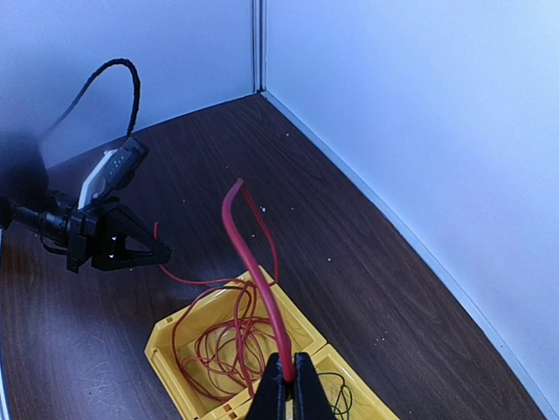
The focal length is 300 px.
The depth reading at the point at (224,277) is 414 millimetres.
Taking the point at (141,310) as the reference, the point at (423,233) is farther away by 97 millimetres.
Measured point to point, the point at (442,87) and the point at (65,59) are 709 millimetres apart.
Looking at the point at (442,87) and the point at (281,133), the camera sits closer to the point at (442,87).
